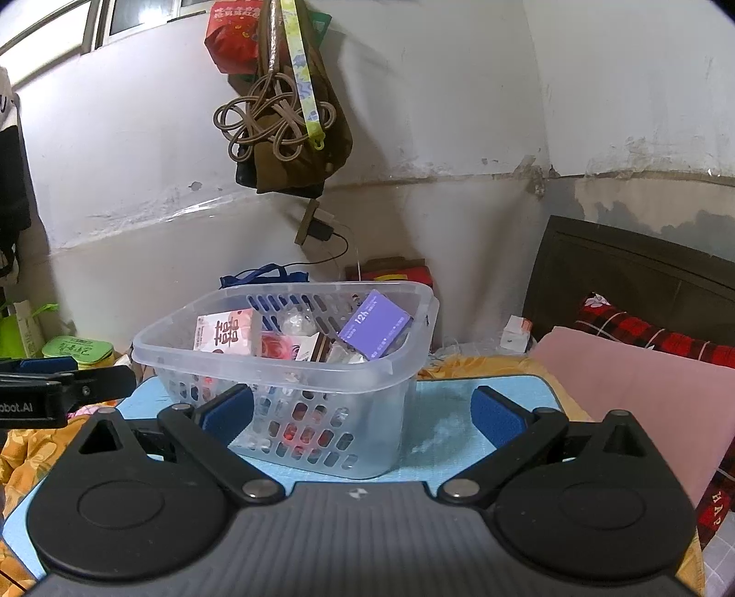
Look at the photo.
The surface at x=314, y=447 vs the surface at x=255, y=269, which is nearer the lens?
The surface at x=314, y=447
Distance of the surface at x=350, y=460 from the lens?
10.1 inches
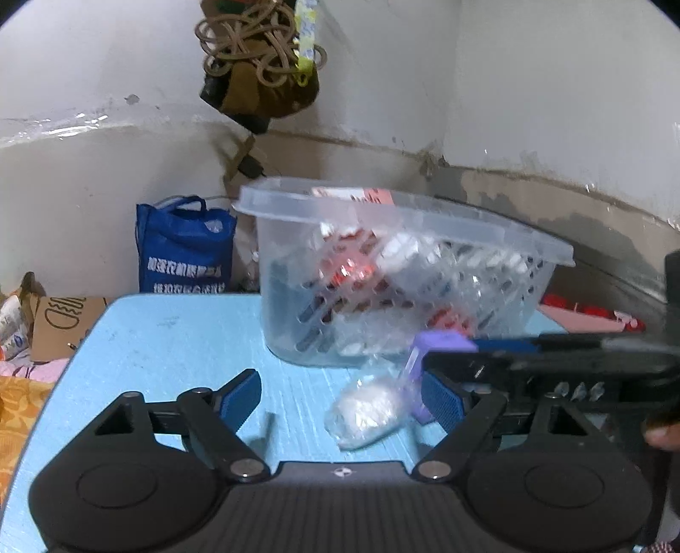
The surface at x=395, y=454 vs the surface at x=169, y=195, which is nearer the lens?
The surface at x=395, y=454
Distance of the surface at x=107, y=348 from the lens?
8.5 inches
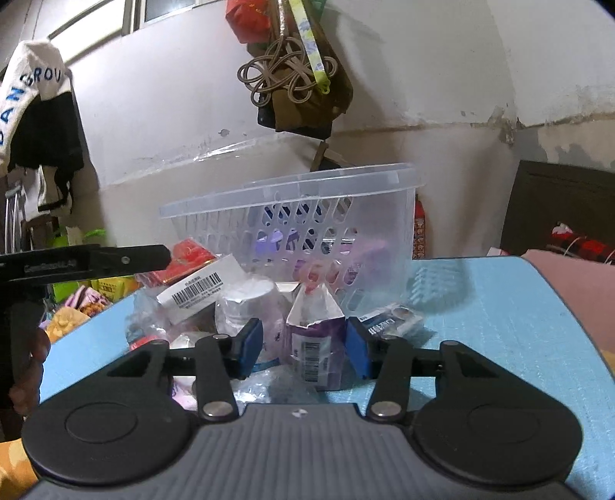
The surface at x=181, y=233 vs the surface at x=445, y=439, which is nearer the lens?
The surface at x=445, y=439
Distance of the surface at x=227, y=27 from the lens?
31.3 inches
